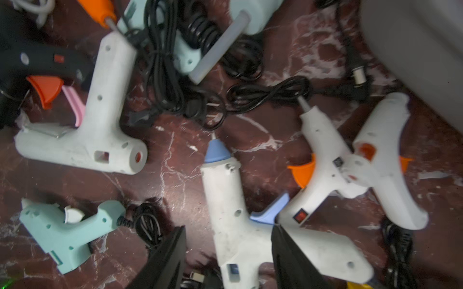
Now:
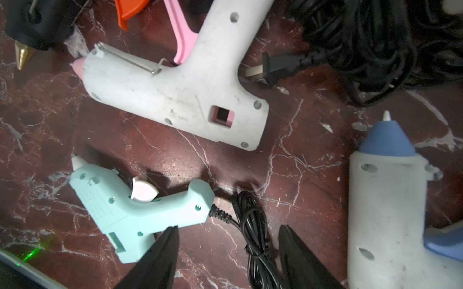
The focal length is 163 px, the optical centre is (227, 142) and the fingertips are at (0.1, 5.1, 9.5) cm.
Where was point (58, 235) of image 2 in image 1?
[20, 264]
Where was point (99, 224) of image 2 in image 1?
[42, 246]
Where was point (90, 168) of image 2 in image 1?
[34, 205]
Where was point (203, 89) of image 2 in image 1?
[89, 142]
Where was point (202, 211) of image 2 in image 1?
[107, 222]
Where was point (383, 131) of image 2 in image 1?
[211, 146]
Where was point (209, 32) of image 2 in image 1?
[89, 107]
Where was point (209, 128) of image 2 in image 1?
[97, 165]
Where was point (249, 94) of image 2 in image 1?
[125, 138]
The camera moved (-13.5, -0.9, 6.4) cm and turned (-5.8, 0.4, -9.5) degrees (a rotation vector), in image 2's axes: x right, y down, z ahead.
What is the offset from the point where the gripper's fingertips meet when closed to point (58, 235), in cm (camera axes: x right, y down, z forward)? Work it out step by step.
Match in image 1: (20, 264)
Lens distortion: small
With the camera's turn undone = (20, 264) rotated by (5.8, -0.4, 9.5) degrees = (14, 208)
Shift in x = 14 - 58 = -44 px
Pixels from centre = 14 - 227 = -213 px
Depth = (focal length × move right - pixels from centre × move ahead) / shift = (163 × (-13.5) - (-213) × 6.4) / (-44) = (-2200.5 - (-1363.2)) / (-44) = -837.3 / (-44) = 19.0 cm
Right of the camera ≈ -19.7 cm
Down from the camera ≈ 10.2 cm
From the fingertips = (right, down, depth) - fingertips = (-19.7, 10.2, 19.0) - (0.1, 5.1, 9.5) = (-19.8, 5.1, 9.5) cm
Between the fingers? no
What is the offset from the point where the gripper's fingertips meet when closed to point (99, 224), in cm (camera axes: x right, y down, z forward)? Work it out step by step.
Match in image 1: (42, 246)
Lens distortion: small
With the camera's turn undone = (42, 246) rotated by (5.8, -0.4, 9.5) degrees = (36, 195)
Shift in x = 36 - 99 = -63 px
Pixels from centre = 36 - 227 = -191 px
Depth = (focal length × move right - pixels from centre × move ahead) / shift = (163 × (-13.5) - (-191) × 6.4) / (-63) = (-2200.5 - (-1222.4)) / (-63) = -978.1 / (-63) = 15.5 cm
Right of the camera ≈ -12.2 cm
Down from the camera ≈ 7.4 cm
From the fingertips = (right, down, depth) - fingertips = (-12.2, 7.4, 15.5) - (0.1, 5.1, 9.5) = (-12.3, 2.3, 6.0) cm
Between the fingers? no
